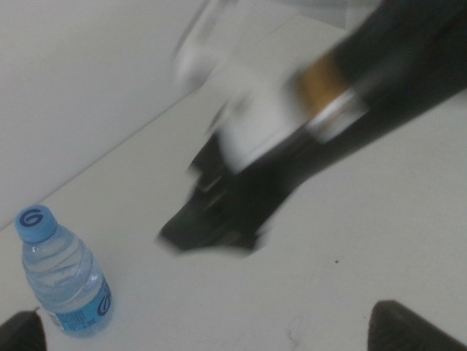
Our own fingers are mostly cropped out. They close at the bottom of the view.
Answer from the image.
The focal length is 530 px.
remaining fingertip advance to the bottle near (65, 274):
319 millimeters.
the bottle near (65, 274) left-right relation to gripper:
Left.
